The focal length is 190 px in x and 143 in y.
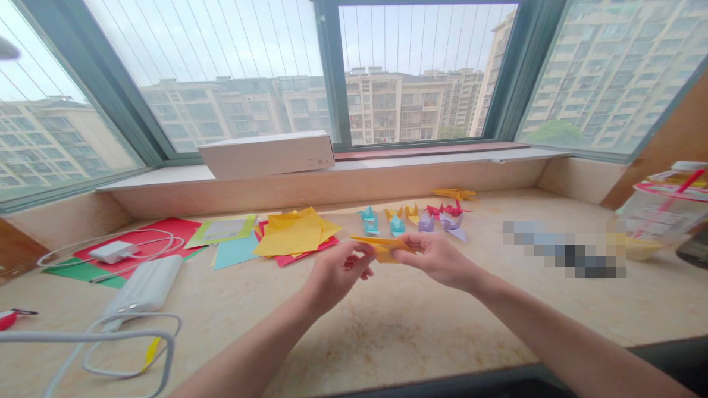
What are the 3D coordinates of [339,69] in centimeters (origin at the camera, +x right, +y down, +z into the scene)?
(-5.2, -60.8, 63.3)

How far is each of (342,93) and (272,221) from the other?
643 mm

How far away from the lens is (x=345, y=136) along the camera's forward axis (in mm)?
770

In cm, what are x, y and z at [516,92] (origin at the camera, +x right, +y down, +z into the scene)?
(68.0, -58.9, 74.3)

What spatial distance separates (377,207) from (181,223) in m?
0.64

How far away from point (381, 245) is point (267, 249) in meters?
0.30

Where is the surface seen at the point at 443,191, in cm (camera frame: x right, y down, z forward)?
(32.8, -3.9, 68.0)

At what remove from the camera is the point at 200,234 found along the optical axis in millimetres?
542

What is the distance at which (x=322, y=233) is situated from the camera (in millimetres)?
493

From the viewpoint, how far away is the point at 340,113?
715 millimetres

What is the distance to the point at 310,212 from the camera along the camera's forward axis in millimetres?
568

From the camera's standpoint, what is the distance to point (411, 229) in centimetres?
52.4

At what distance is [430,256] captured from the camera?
257mm

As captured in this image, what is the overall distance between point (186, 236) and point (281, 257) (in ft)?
1.08

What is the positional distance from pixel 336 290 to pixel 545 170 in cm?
91.3

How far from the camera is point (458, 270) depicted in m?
0.24

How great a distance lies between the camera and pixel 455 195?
0.67 metres
